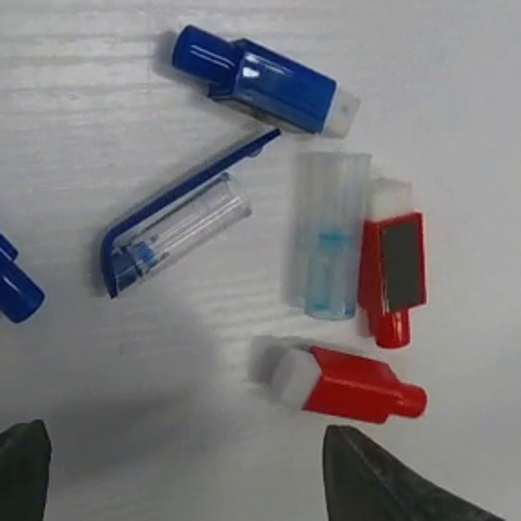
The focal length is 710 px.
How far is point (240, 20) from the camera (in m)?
0.15
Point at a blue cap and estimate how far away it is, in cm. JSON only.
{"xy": [200, 55], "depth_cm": 13.9}
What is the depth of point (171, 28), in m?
0.14
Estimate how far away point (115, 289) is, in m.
0.15
